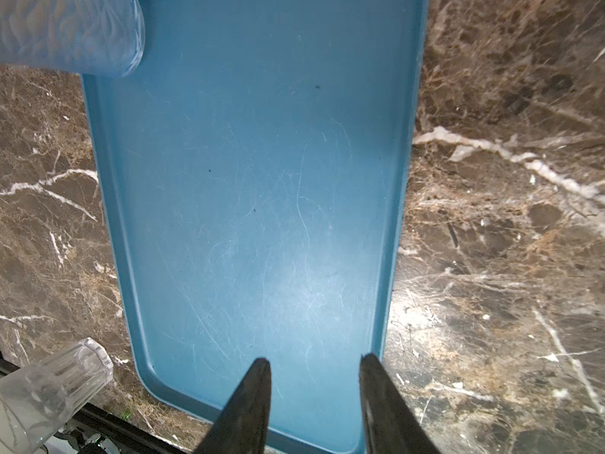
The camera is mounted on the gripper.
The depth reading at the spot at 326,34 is 6 inches.
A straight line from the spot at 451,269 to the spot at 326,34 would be 6 inches long.
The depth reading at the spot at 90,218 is 11 inches.
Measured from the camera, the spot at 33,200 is 13 inches away.
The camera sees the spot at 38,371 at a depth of 12 inches.
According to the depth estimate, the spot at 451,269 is 7 inches from the camera.
